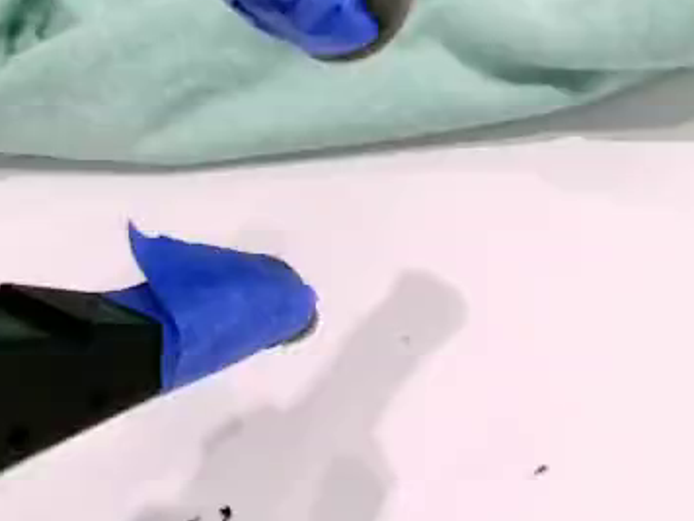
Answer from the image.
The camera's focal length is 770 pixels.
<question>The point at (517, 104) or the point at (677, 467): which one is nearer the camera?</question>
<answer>The point at (677, 467)</answer>
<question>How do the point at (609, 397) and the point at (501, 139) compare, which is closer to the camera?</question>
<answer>The point at (609, 397)</answer>
